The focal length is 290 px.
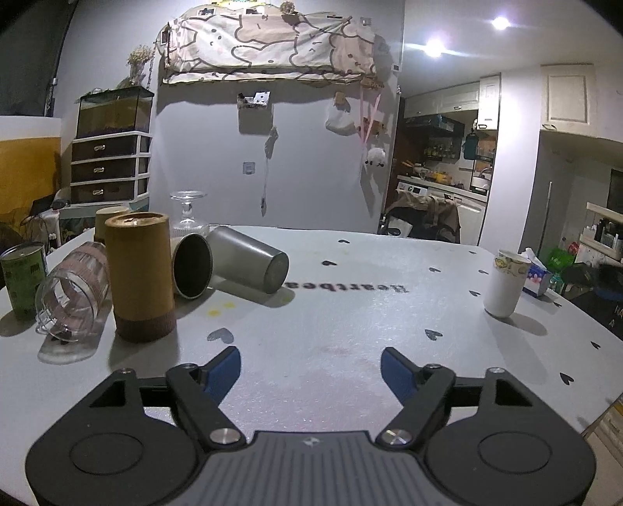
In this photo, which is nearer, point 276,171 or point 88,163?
point 88,163

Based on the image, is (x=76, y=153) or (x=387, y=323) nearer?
(x=387, y=323)

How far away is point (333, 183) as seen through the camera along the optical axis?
51.91 inches

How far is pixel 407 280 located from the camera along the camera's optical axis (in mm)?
508

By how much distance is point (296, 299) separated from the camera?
393 millimetres

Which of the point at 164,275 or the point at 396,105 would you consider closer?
the point at 164,275

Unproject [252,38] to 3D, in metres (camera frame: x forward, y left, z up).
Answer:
(0.929, 0.259, 1.091)

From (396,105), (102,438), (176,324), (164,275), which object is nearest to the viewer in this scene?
(102,438)

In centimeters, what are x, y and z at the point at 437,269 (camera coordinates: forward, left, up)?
(59.1, -27.8, 3.0)

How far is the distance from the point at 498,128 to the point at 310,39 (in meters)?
1.591

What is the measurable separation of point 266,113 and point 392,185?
102.71 inches

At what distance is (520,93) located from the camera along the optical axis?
4.322ft

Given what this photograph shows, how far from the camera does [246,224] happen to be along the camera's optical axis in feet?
4.360

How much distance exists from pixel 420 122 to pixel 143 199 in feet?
9.977

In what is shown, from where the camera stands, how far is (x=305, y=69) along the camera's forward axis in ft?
3.387

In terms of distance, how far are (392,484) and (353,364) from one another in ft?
0.789

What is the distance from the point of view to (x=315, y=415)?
21.5cm

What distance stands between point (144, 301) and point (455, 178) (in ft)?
11.082

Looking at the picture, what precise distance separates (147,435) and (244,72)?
1.360m

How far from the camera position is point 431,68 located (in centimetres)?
187.3

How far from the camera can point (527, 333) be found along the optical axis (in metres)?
0.364

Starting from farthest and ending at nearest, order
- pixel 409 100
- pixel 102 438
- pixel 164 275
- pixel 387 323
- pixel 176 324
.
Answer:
pixel 409 100
pixel 387 323
pixel 176 324
pixel 164 275
pixel 102 438

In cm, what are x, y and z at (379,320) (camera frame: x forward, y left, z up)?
(36.7, -9.0, -4.7)
